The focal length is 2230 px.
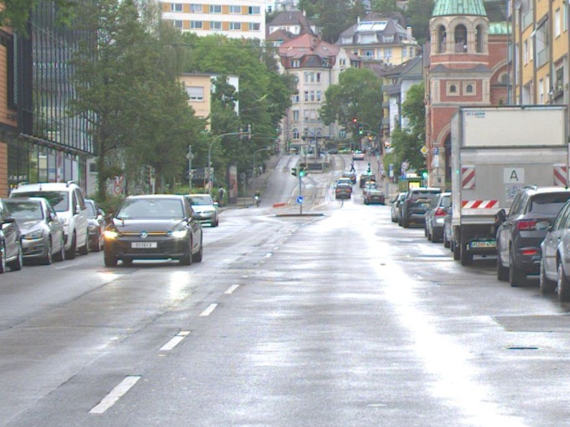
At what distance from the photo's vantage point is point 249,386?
1656cm

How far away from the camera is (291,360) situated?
62.9 ft

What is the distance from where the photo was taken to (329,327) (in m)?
23.7

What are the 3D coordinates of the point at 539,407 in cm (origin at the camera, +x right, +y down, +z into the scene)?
(170, 129, 1482)

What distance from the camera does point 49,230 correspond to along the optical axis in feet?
154

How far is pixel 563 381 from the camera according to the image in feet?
55.3

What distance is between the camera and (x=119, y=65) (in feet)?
250

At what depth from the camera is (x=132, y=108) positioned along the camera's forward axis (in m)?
76.9

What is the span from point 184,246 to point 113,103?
2976 cm

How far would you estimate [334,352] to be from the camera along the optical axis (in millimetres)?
19722

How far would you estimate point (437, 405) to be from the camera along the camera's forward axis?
1508 cm

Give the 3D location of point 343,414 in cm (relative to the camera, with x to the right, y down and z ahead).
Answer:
(37, 128, 1428)

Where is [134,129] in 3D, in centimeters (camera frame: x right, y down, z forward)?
(-520, -290, 7746)
